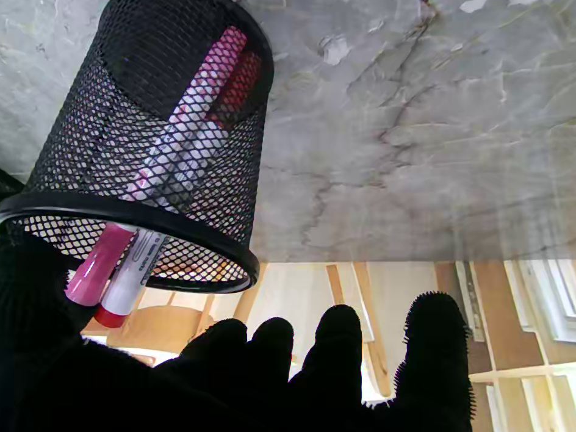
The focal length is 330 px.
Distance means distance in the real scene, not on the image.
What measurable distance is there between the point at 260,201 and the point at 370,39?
15.3cm

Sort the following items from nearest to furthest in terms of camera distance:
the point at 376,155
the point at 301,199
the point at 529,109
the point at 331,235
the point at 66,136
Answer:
the point at 66,136, the point at 529,109, the point at 376,155, the point at 301,199, the point at 331,235

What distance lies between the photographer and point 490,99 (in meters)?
0.169

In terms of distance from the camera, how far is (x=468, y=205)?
0.258m

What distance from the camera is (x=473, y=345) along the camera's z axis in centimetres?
30.8

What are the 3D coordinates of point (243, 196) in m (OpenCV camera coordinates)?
(-0.016, -0.007, 0.119)

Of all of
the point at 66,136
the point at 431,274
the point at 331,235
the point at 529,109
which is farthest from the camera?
the point at 431,274

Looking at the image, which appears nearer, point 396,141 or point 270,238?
point 396,141

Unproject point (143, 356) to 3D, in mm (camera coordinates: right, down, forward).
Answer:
(-175, 171, 379)

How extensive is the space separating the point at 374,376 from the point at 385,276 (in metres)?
0.103

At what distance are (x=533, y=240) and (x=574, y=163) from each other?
114mm

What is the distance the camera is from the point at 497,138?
193 mm

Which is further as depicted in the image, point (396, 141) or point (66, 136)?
point (396, 141)

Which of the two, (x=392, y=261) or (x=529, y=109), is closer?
(x=529, y=109)

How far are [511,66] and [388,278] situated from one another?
0.830ft

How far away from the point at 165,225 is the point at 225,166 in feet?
0.120

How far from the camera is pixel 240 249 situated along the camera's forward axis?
0.337 feet

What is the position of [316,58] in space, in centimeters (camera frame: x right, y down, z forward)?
(1.2, -6.9, 15.0)

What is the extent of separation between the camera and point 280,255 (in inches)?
15.16

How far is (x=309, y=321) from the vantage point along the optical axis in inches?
14.16

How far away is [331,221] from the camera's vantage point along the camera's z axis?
296 mm

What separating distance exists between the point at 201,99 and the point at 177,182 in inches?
1.41

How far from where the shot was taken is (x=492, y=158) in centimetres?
20.9
